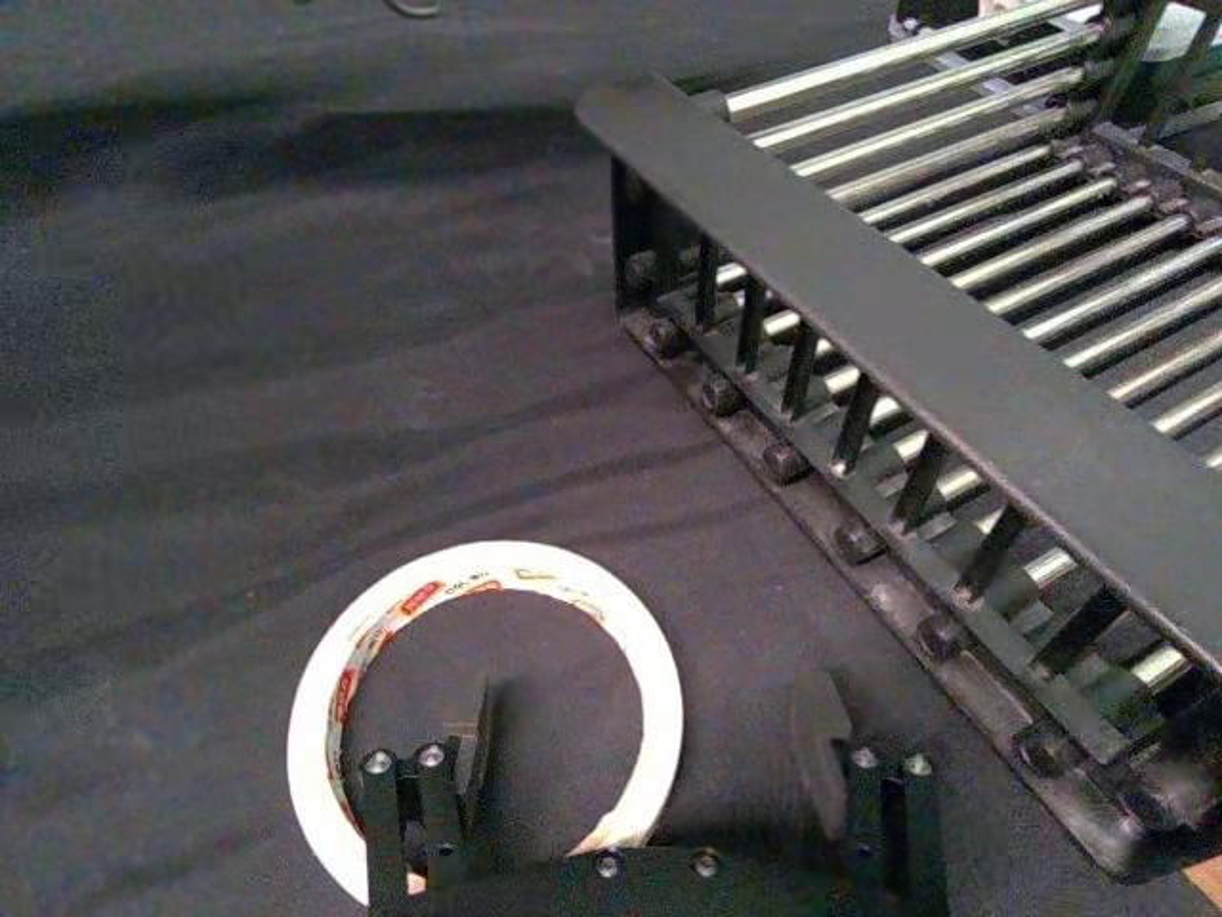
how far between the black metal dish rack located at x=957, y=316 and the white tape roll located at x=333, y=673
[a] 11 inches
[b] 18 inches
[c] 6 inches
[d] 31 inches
c
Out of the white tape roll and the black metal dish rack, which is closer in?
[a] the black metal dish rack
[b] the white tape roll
a
